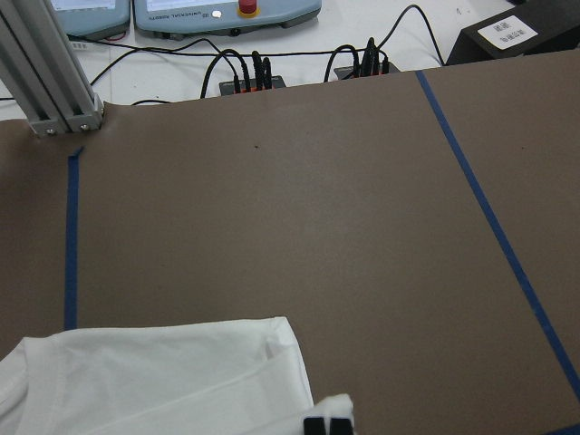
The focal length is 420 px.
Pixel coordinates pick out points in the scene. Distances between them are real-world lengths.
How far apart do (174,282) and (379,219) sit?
0.201 meters

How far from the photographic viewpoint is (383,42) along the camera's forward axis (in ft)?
2.184

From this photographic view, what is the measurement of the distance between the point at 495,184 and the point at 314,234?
0.202 meters

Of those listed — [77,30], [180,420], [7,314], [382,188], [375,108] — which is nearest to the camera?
[180,420]

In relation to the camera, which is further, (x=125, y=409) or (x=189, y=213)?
(x=189, y=213)

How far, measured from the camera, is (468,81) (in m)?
0.511

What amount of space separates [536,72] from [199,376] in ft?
1.728

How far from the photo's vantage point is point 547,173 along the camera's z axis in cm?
44.9

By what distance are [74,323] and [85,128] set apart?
202 mm

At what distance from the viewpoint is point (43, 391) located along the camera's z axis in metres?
0.319

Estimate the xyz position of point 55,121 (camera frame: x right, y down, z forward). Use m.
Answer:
(-0.234, -0.094, 0.417)

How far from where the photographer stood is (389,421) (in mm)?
323

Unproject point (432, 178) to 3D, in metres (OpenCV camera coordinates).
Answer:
(0.148, -0.039, 0.437)

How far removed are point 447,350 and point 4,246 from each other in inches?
15.69

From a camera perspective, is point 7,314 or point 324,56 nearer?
point 7,314

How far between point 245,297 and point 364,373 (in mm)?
117

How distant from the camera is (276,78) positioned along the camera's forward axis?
612 millimetres

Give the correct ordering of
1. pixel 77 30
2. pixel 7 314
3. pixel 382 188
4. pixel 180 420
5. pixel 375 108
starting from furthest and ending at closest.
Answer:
pixel 77 30 → pixel 375 108 → pixel 382 188 → pixel 7 314 → pixel 180 420

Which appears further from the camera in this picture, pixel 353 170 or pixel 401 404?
pixel 353 170

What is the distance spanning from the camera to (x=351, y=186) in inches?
16.83

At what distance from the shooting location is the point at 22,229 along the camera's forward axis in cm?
38.5

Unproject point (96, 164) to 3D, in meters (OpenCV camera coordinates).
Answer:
(-0.197, -0.052, 0.423)

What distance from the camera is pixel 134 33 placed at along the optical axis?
66.7 centimetres
